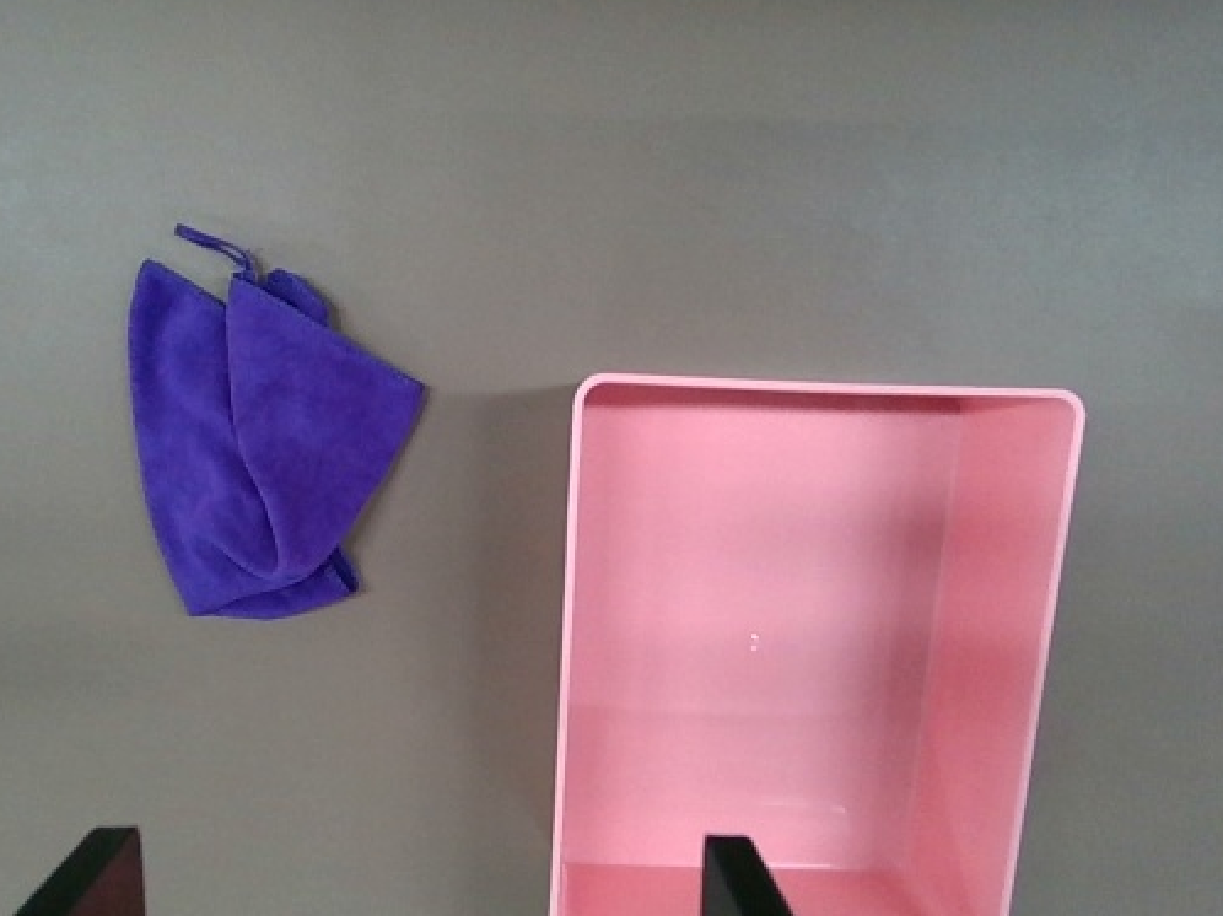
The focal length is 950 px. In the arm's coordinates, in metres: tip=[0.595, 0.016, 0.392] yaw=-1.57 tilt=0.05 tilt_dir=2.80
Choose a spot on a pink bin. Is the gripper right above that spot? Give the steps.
Pink bin: pixel (814, 570)
Where the gripper would land: (481, 499)
Offset right in the image ≈ 0.196 m
Offset up in the image ≈ -0.044 m
Image right, in the arm's axes = (cos(yaw), sin(yaw)) = (cos(-1.57), sin(-1.57)) = (0.001, -1.000)
Image up, in the arm's axes = (-sin(yaw), cos(yaw)) = (1.000, 0.001)
Move = offset right × image right + offset up × image up = 0.196 × (0.001, -1.000) + (-0.044) × (1.000, 0.001) = (-0.044, -0.196) m
Target = tip + move = (0.595, 0.016) + (-0.044, -0.196) = (0.551, -0.180) m
Distance to move = √((-0.044)² + (-0.196)²) = 0.201 m
Lined up (within 0.02 m)? 0.201 ≥ 0.02, so no
